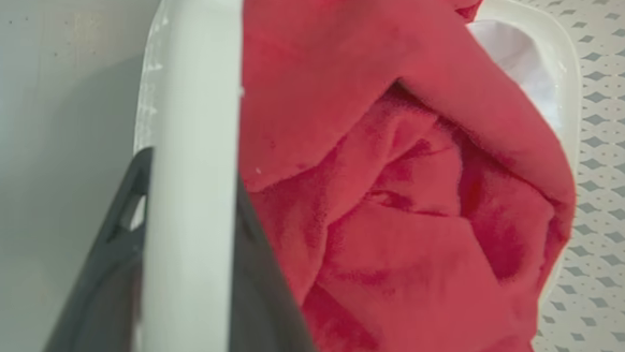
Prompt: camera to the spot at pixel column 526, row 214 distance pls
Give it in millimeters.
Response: 181 mm

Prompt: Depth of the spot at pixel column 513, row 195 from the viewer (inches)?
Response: 7.0 in

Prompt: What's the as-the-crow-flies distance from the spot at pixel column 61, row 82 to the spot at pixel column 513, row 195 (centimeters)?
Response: 16.9 cm

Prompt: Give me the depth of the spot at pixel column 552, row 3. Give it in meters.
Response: 0.268 m

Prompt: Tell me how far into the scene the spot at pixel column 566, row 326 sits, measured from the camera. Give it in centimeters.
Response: 30.2 cm

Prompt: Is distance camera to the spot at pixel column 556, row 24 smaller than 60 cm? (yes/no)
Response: yes

